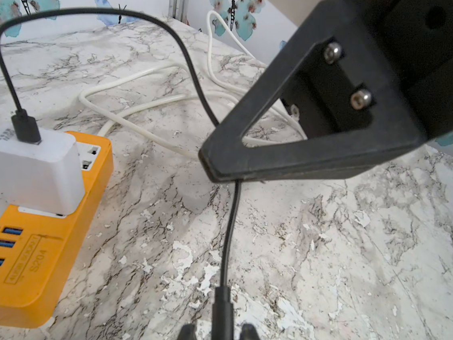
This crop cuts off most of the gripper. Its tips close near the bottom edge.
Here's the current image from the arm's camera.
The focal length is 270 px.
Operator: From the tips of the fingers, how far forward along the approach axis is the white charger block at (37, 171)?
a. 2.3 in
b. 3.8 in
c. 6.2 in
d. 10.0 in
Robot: b
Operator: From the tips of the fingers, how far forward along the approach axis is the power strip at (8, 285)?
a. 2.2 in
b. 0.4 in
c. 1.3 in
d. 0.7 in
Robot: a
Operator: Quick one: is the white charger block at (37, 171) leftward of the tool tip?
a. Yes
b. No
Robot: a
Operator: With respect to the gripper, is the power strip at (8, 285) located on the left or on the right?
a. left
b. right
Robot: a
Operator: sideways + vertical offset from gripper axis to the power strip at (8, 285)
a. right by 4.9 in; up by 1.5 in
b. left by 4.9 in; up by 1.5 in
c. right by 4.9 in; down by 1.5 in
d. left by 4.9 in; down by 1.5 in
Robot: d
